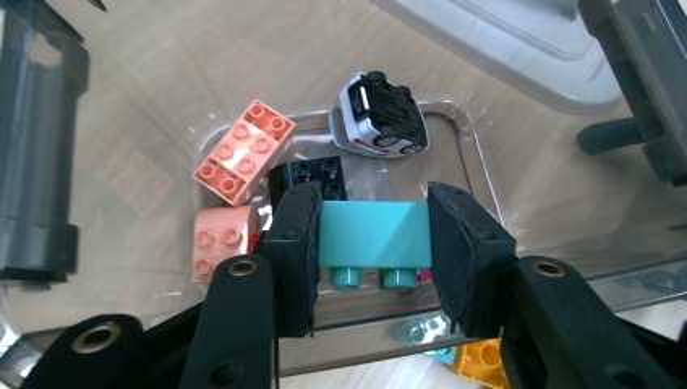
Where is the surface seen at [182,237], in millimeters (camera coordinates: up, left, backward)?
(-28, 104, -226)

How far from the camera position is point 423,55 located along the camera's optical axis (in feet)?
0.901

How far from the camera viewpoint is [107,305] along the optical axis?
0.695 feet

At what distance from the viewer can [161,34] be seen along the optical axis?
27.2 cm

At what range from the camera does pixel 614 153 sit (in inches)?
10.10

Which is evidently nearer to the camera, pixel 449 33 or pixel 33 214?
pixel 33 214

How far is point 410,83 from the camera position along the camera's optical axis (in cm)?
26.7

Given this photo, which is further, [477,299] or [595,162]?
[595,162]

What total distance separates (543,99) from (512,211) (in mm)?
95

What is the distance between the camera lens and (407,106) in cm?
22.5

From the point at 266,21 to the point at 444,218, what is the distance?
25.2 cm

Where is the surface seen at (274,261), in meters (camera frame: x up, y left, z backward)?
(-0.014, 0.015, -0.076)

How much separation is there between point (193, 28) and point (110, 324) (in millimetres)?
275

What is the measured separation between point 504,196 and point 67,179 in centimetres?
24.1

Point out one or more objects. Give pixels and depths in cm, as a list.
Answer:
- overturned toy car (381,114): 19.8 cm
- teal brick (373,235): 10.3 cm

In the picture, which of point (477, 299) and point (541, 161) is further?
point (541, 161)

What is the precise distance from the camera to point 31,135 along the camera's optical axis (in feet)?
0.365

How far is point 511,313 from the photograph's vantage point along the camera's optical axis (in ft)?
0.238
